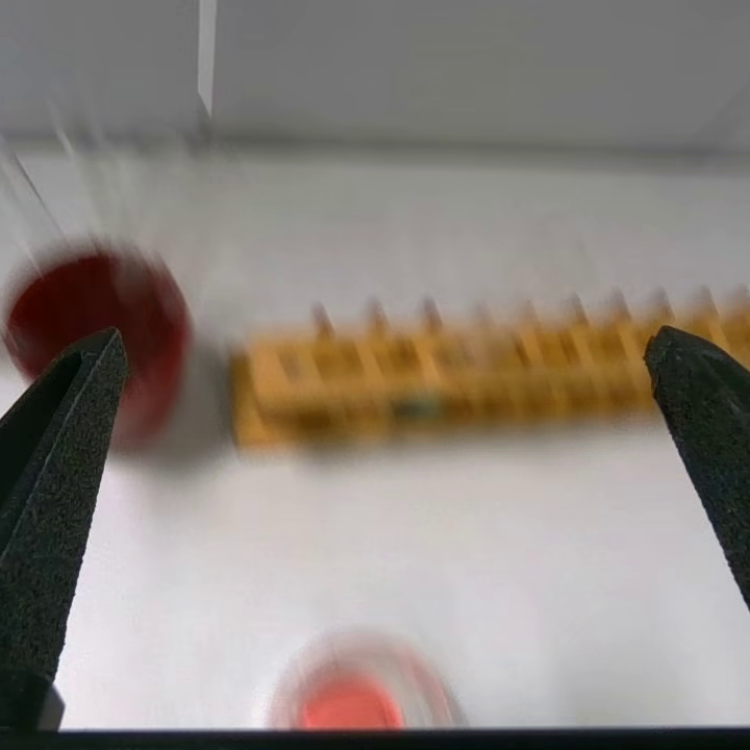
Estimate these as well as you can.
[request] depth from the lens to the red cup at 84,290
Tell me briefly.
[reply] Looks like 33.2 centimetres.
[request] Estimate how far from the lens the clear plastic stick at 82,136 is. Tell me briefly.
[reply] I'd say 44.6 centimetres.
